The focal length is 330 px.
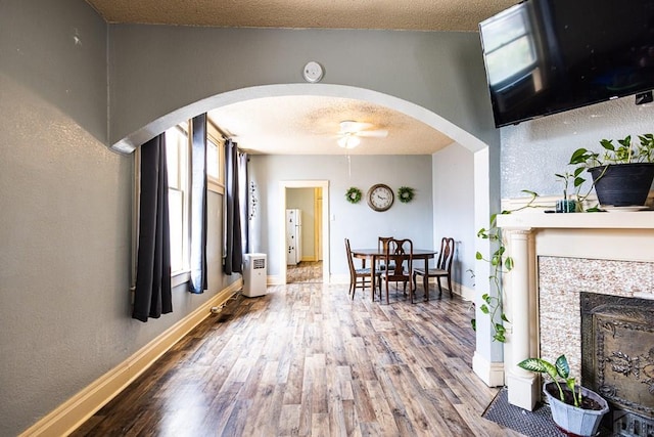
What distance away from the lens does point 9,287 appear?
146 centimetres

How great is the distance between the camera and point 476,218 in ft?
8.10

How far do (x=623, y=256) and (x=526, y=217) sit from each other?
1.58 feet

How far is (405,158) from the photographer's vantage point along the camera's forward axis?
6.43m

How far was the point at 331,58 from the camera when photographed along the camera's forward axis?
7.39 ft

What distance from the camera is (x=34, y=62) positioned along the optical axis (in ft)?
5.23

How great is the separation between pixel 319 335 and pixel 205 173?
2.16m

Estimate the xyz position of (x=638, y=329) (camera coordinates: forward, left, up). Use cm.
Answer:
(172, -162, -57)

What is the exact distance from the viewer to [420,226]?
21.1 feet

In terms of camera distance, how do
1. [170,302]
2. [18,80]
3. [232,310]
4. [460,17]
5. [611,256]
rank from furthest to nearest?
[232,310]
[170,302]
[460,17]
[611,256]
[18,80]

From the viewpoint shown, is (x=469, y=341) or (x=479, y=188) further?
(x=469, y=341)

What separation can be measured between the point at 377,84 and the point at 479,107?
74 centimetres

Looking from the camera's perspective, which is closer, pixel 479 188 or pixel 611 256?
pixel 611 256

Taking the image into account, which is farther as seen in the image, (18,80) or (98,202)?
(98,202)

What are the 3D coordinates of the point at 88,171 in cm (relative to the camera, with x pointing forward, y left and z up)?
(197, 142, 28)

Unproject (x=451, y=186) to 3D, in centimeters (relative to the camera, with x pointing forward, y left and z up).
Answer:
(565, -213, 54)

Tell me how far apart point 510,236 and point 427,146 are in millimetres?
3901

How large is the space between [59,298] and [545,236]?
2.80 meters

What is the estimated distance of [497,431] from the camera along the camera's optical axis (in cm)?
181

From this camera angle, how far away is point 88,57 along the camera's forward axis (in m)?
1.98

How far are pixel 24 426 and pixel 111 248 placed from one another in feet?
3.36

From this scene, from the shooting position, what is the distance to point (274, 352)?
2953 mm

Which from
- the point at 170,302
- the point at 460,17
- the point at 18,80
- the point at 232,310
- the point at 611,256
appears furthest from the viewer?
the point at 232,310
